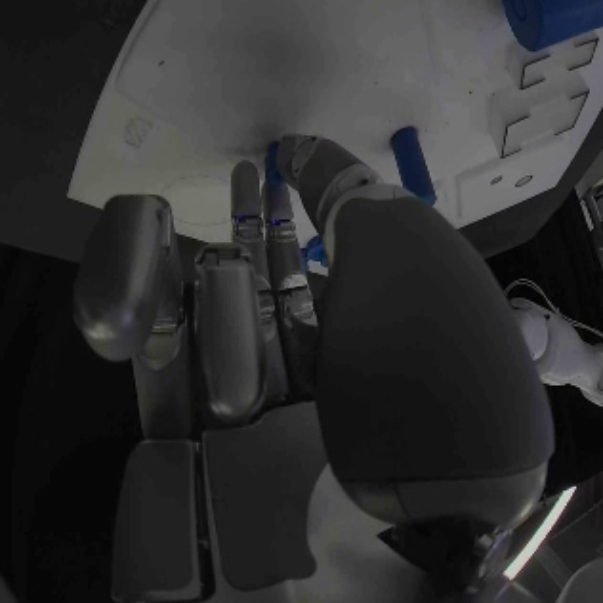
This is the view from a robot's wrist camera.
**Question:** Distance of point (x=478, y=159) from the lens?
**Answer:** about 16.9 cm

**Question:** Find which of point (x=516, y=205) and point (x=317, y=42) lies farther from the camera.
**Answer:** point (x=516, y=205)

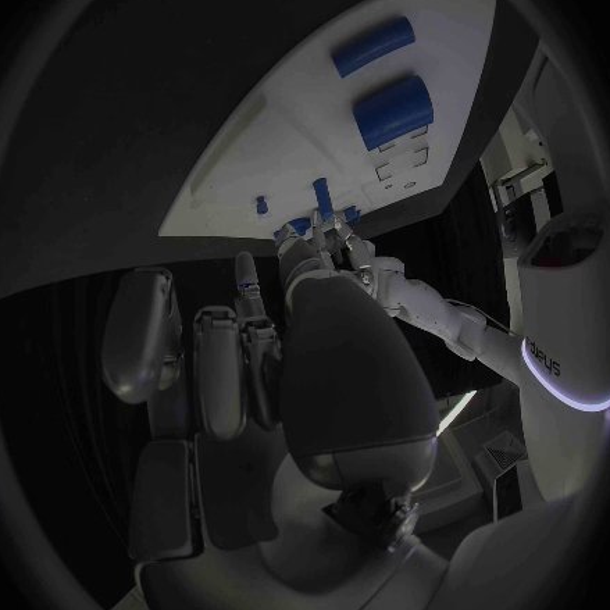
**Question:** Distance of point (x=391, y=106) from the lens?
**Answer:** about 10.2 cm

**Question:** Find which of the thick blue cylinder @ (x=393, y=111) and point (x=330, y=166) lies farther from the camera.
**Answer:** point (x=330, y=166)

